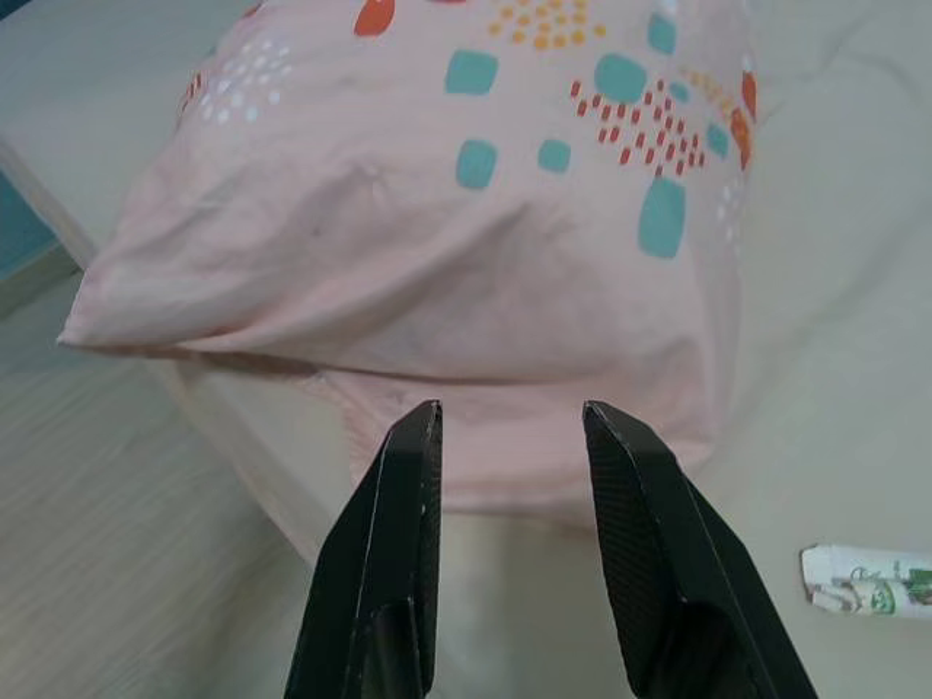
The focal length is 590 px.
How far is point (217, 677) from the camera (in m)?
0.75
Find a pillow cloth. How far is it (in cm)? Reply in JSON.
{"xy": [471, 204], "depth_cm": 26.9}
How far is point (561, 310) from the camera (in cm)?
28.4
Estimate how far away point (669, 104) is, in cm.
29.1
